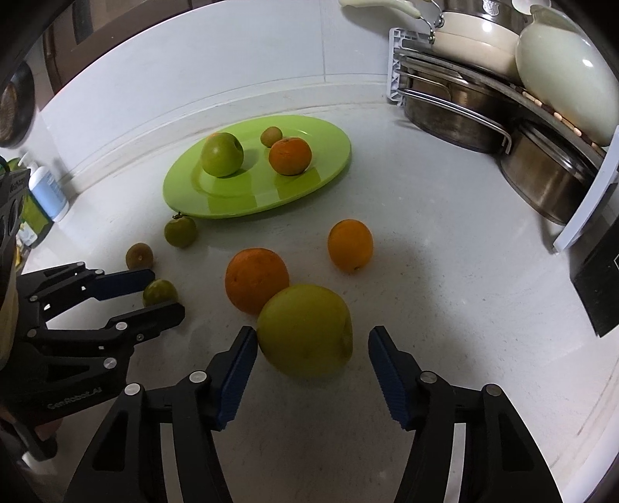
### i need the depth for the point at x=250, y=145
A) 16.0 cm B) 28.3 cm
B

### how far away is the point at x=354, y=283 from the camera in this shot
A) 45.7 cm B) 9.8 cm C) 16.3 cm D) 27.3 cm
C

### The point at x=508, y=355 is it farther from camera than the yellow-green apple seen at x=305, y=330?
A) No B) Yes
B

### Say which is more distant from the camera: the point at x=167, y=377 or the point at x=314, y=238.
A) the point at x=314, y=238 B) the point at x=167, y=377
A

